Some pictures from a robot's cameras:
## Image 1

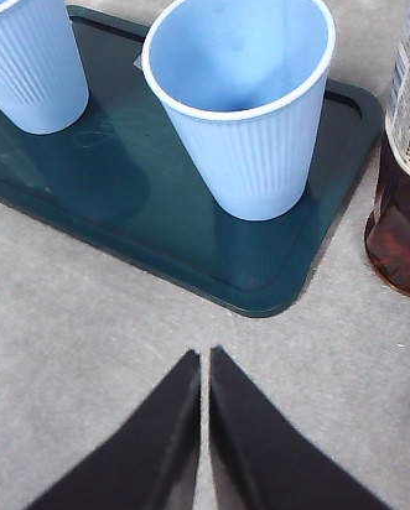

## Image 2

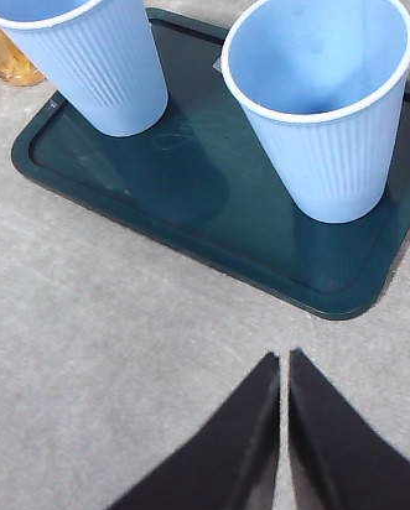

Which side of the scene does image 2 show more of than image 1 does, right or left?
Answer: left
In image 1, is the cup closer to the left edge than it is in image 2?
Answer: yes
